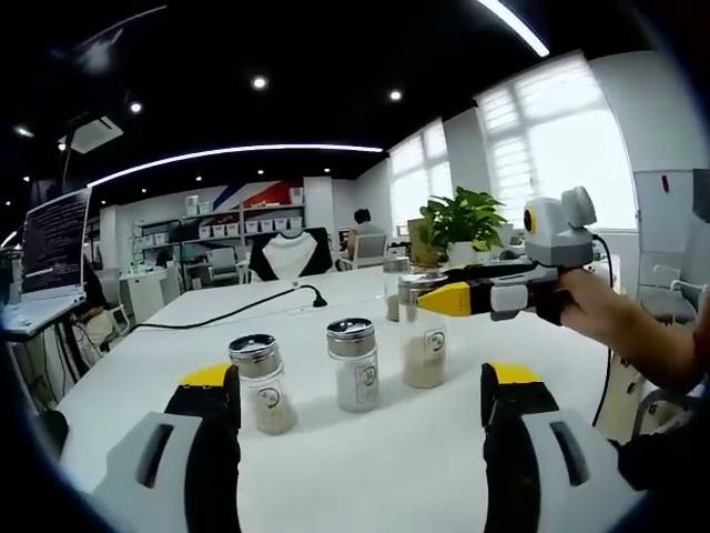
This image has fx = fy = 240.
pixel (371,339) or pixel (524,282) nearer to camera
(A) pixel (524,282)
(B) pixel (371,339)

A

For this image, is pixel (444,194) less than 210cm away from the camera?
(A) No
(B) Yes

A

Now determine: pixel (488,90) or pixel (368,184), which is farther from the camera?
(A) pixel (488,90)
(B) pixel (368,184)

B

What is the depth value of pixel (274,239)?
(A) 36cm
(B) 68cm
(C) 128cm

C

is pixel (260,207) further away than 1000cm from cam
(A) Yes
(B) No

B

